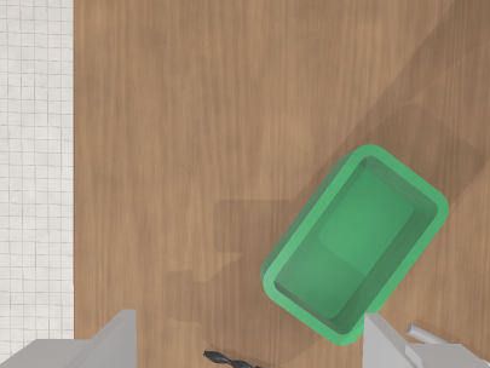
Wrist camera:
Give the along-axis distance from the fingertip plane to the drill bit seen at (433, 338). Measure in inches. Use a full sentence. Looking down the gripper's axis, the fingertips are behind the drill bit seen at (433, 338) by 6.3 inches.
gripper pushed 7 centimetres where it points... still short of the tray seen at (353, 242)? Yes.
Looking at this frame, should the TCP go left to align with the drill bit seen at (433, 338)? No.
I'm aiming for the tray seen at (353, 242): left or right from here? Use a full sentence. Compared with the jaws, the tray seen at (353, 242) is off to the right.
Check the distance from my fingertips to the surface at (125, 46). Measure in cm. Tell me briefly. The surface at (125, 46) lies roughly 25.4 centimetres from the fingertips.
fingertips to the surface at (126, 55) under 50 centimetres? Yes.
